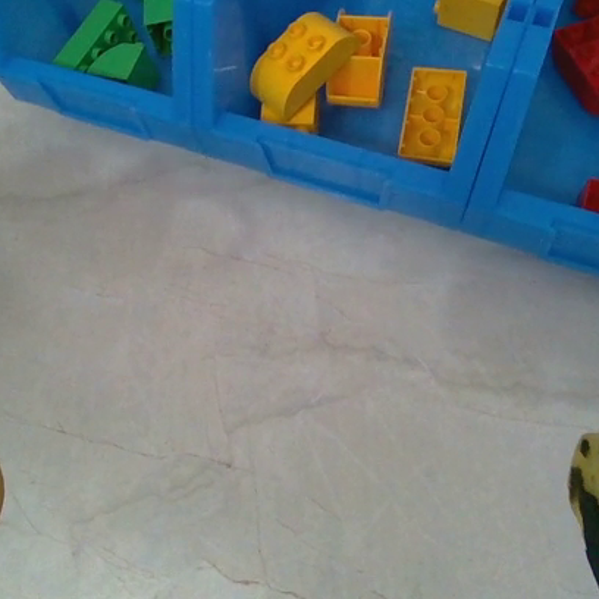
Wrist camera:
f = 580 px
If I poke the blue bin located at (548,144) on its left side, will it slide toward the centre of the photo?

no

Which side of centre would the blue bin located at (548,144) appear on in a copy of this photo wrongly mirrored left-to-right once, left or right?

left

